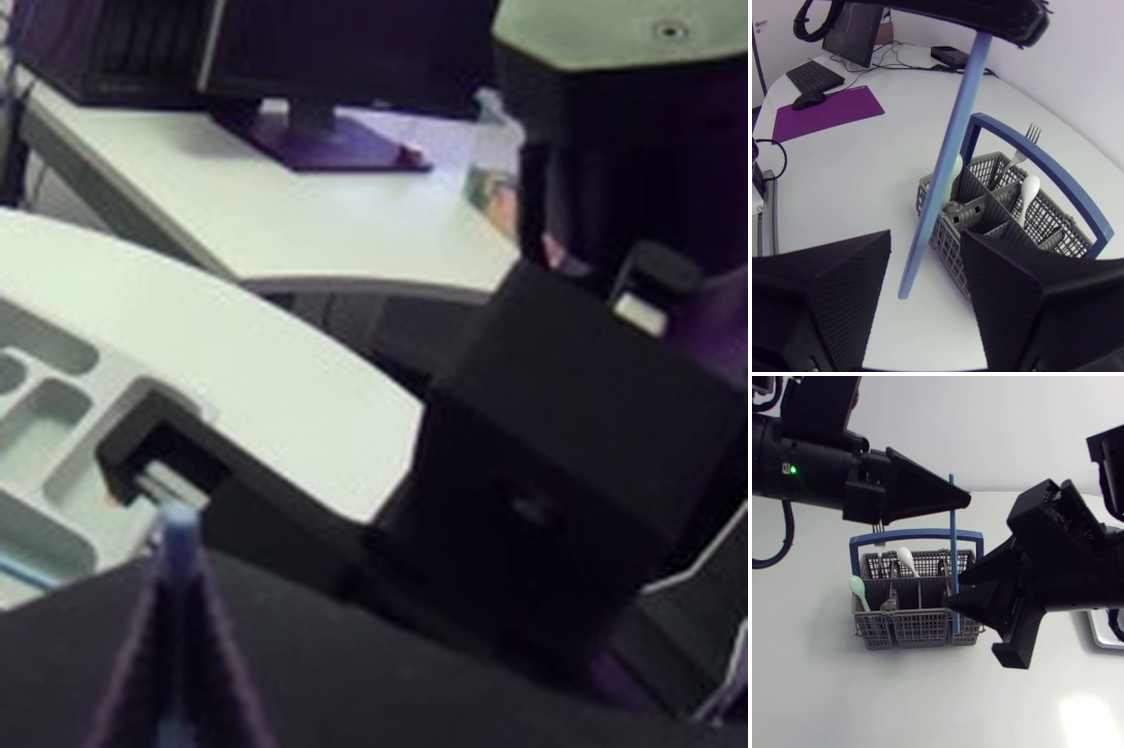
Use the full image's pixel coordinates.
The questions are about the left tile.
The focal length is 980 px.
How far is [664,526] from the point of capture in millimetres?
128

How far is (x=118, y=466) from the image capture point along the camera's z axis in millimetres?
194

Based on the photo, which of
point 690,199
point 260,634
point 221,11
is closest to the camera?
point 260,634

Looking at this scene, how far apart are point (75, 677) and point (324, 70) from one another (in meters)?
1.390

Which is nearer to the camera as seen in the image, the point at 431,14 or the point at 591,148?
the point at 591,148

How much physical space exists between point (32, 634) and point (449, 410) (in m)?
0.080

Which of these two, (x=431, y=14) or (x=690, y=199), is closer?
(x=690, y=199)

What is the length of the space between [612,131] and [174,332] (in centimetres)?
74.2

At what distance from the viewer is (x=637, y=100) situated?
0.158 meters

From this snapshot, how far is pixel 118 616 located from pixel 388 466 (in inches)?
28.88

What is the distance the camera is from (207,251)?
1.067 m

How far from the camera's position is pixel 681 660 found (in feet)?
1.366

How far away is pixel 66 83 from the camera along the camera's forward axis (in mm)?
1339

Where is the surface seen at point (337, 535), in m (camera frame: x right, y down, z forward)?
(-0.006, 0.029, 0.177)

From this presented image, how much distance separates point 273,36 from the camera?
1272 mm

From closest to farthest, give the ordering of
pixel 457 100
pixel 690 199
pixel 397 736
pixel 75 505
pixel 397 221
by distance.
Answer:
pixel 397 736, pixel 690 199, pixel 75 505, pixel 397 221, pixel 457 100

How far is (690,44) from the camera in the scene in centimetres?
15.4

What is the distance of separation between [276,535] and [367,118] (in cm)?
167.7

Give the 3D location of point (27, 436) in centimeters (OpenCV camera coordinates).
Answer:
(-23.7, 4.5, 64.3)

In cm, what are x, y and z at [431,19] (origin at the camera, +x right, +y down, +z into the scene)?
(10.6, -55.5, 147.4)

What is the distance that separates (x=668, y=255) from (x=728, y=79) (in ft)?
0.115

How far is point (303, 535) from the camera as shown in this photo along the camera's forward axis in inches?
6.93

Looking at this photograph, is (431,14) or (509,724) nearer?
(509,724)
